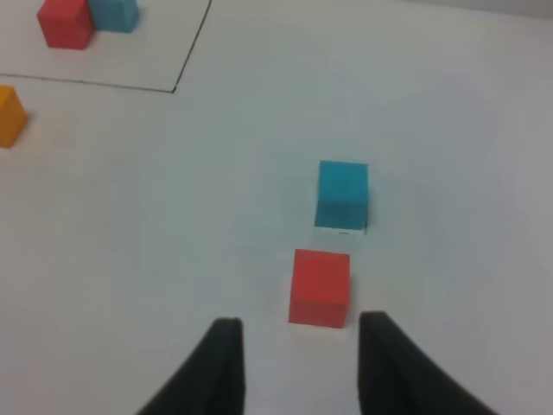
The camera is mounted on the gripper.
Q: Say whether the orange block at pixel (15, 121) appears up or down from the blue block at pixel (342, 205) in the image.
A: up
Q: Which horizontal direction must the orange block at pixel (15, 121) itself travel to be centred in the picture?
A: right
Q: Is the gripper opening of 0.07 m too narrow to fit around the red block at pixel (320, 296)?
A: no
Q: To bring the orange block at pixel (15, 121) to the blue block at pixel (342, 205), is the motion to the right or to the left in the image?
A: right
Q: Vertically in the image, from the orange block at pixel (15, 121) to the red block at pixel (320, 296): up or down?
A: down
